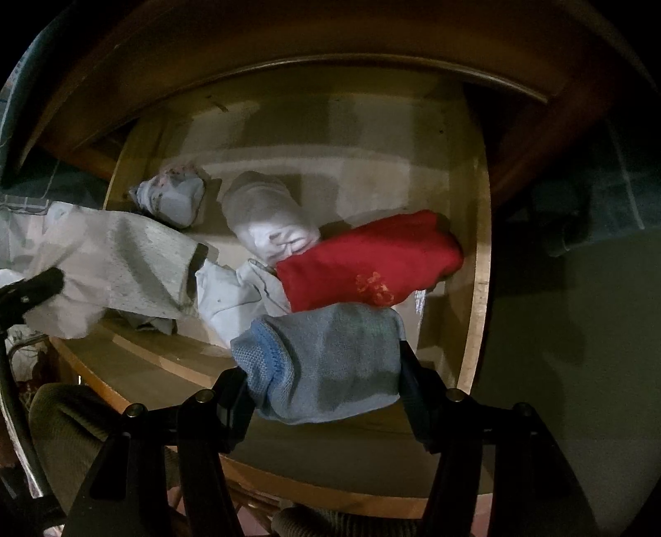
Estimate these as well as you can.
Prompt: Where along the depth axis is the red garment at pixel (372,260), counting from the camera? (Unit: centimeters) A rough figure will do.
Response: Roughly 16 centimeters

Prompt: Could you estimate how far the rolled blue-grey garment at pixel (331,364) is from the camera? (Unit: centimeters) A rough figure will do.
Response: Roughly 10 centimeters

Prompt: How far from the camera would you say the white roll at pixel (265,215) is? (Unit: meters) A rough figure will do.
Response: Roughly 0.17 meters

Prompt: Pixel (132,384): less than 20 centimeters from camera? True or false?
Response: True

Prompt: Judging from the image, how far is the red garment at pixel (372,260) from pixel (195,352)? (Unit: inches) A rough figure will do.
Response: Roughly 7 inches

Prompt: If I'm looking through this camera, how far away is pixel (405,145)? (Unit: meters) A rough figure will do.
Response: Roughly 0.21 meters

